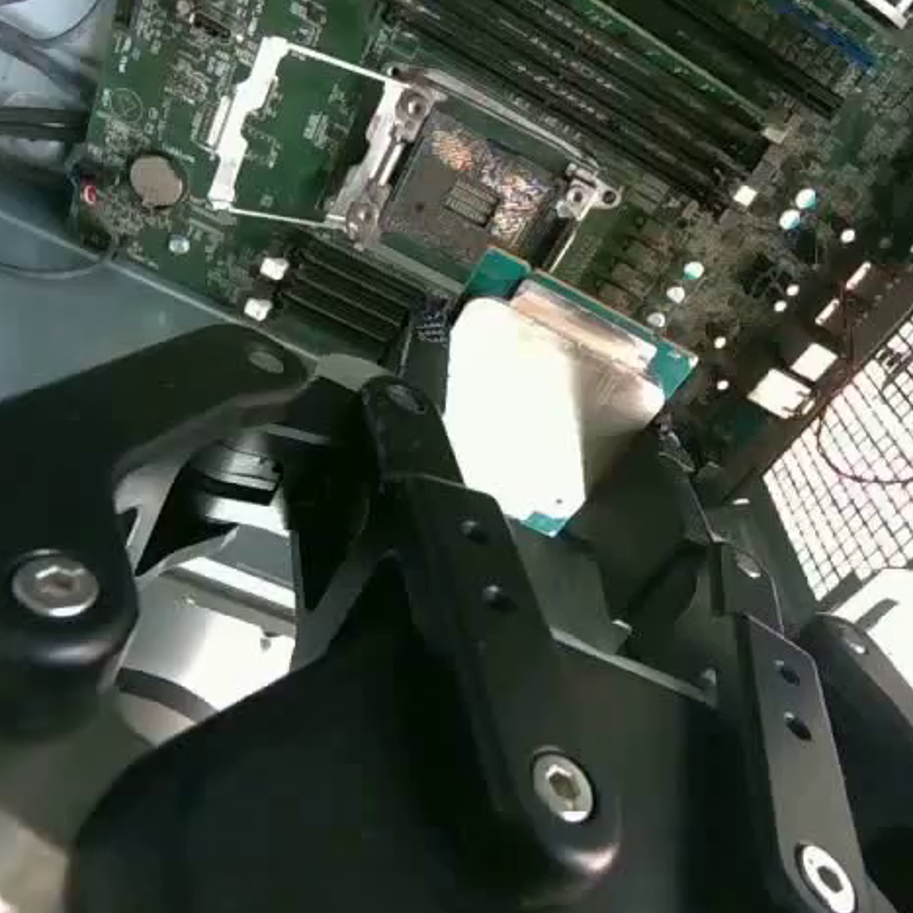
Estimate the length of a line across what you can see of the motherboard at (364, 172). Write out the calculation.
True span ≈ 31.6 cm
Opposite edges: (75, 172), (898, 172)
Span in pixels = 898 - 75 = 823 px
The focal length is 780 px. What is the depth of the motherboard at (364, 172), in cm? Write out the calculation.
Distance from the camera = focal length × true span / span in pixels = 780 × 31.6 / 823 = 29.9 cm
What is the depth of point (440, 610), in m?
0.07
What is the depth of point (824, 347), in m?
0.31
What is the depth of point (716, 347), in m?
0.33
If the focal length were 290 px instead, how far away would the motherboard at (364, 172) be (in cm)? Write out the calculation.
Distance from the camera = focal length × true span / span in pixels = 290 × 31.6 / 823 = 11.1 cm
